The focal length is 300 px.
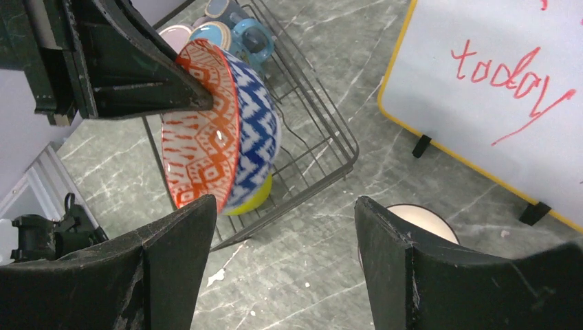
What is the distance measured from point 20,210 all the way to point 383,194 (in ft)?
2.614

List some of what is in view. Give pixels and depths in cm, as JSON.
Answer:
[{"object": "bowl", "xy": [227, 131], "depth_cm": 24.1}]

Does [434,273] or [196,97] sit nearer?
[434,273]

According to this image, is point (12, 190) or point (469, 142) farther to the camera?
point (12, 190)

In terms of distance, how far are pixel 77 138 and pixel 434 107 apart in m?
0.739

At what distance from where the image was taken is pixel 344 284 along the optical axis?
0.415m

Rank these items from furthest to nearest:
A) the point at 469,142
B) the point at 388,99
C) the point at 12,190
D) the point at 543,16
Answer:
the point at 12,190, the point at 388,99, the point at 469,142, the point at 543,16

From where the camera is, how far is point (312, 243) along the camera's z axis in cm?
44.5

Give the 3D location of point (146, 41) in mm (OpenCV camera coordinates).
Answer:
(-97, -79, 191)

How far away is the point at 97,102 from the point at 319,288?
1.167 feet

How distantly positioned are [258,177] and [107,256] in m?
0.111

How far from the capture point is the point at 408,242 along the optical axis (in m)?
0.084

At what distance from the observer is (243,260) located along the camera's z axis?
1.546 feet

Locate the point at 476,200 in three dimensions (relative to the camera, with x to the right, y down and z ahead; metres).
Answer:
(0.237, 0.049, 0.392)

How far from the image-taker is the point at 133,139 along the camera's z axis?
24.30 inches

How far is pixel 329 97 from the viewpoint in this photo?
1.633ft

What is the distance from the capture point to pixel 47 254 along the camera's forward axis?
0.471m

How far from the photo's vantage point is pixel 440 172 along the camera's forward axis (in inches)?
16.33
